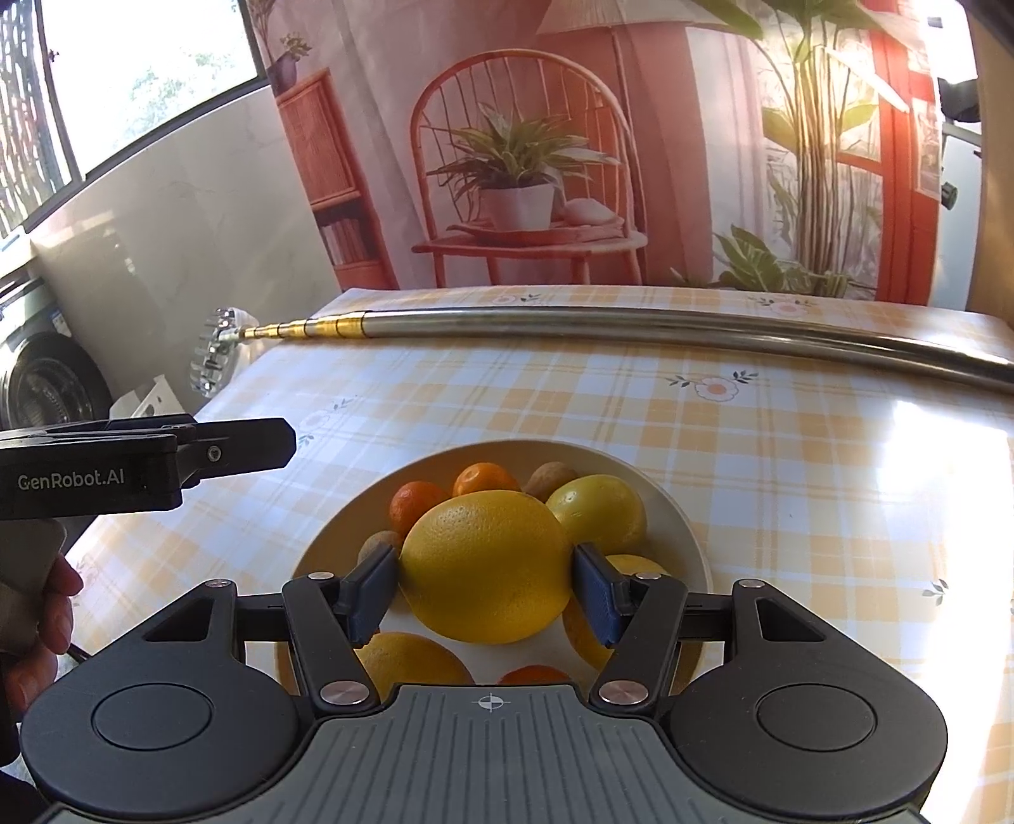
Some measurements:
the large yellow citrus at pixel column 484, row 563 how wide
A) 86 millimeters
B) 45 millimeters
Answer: B) 45 millimeters
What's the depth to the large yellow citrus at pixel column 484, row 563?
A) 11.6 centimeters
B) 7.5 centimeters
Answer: A) 11.6 centimeters
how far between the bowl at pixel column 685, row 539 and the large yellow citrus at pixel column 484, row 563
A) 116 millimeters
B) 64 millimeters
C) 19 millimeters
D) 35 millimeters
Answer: A) 116 millimeters
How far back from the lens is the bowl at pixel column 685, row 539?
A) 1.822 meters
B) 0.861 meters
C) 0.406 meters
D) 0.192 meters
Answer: D) 0.192 meters
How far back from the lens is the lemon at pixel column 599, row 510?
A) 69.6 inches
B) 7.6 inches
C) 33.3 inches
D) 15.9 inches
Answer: B) 7.6 inches
